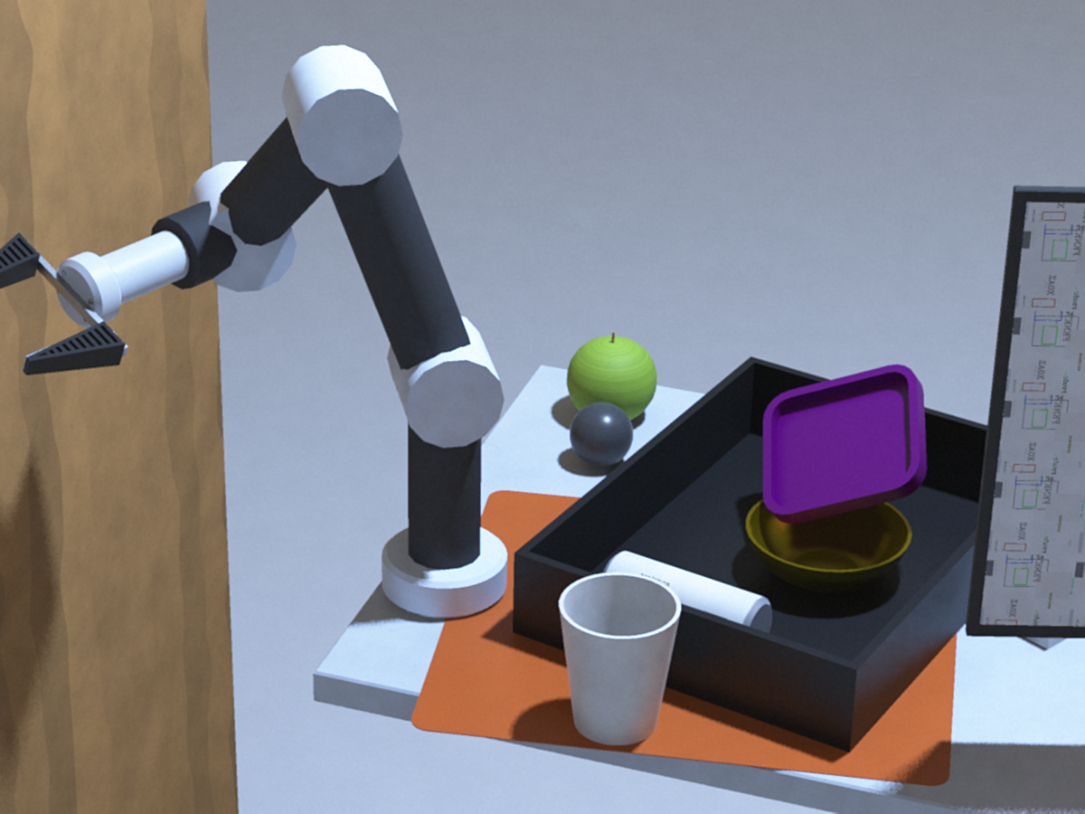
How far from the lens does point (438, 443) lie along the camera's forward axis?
2.205 meters

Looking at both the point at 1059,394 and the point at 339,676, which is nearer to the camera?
the point at 1059,394

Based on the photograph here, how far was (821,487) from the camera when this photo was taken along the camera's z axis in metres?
2.343

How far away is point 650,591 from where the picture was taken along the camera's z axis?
7.023 ft

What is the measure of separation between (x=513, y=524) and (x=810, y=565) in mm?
258

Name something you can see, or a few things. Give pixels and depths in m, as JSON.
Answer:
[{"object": "cup", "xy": [617, 653], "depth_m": 2.076}, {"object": "tray", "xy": [844, 444], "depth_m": 2.356}]

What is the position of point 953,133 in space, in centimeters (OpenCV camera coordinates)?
(74.6, -49.7, 512.2)

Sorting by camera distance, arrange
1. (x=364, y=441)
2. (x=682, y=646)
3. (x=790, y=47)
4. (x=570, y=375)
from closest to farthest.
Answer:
(x=682, y=646), (x=570, y=375), (x=364, y=441), (x=790, y=47)

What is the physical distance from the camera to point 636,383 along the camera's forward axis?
252.9 cm

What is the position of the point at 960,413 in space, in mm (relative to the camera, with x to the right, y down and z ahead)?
(622, 10, 4193)

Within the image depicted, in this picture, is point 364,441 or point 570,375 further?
point 364,441

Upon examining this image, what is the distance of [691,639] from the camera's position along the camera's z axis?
7.104ft

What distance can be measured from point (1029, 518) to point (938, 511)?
1.247ft

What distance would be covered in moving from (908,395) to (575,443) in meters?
0.307

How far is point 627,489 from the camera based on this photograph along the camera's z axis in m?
2.359

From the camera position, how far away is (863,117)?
518.0 centimetres

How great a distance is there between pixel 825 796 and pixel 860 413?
0.390 m

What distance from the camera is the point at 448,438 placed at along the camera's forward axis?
2204 mm
